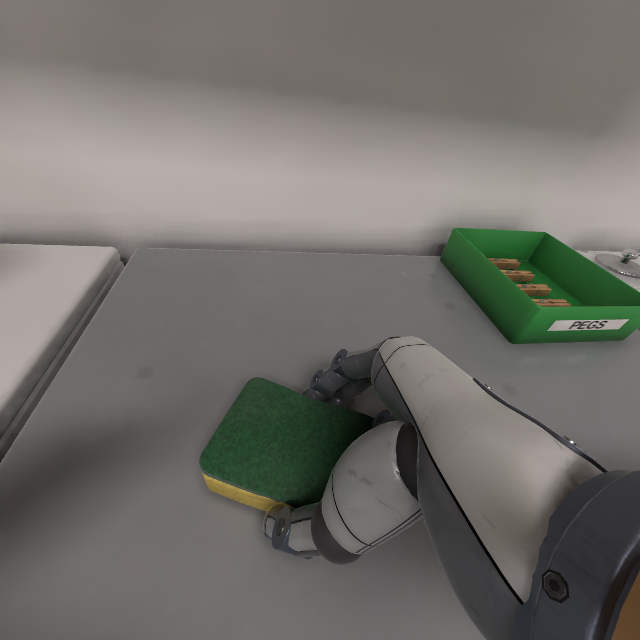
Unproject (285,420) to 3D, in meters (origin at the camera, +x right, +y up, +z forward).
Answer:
(-0.021, -0.061, 0.177)

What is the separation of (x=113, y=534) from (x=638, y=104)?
652 mm

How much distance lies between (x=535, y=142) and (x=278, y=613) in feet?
1.698

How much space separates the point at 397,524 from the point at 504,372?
0.774 feet

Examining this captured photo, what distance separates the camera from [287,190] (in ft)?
1.191

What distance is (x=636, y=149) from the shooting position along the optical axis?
1.288ft

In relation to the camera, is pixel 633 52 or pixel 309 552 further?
pixel 633 52

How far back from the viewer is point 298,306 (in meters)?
0.310

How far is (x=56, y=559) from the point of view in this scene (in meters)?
0.144

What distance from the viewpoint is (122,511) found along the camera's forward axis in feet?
0.528

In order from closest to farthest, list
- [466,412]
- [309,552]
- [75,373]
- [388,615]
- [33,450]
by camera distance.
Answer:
[466,412] < [309,552] < [388,615] < [33,450] < [75,373]

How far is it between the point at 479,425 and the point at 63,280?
1.253ft

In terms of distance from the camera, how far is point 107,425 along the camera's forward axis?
0.195 meters

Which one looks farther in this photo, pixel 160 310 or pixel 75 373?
pixel 160 310

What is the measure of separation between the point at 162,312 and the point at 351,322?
0.185 metres

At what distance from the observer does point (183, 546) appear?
15.3cm

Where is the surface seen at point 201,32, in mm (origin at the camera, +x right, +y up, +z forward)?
(-106, 257, 261)

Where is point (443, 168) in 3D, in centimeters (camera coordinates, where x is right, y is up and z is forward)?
(15.7, 19.3, 37.3)

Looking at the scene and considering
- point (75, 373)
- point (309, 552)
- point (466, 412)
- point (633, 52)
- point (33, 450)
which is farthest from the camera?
point (633, 52)

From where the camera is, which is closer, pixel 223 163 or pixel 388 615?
pixel 388 615

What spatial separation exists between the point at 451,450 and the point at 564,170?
1.641 ft

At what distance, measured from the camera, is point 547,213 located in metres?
0.440

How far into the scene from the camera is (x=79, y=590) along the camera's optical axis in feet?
0.448
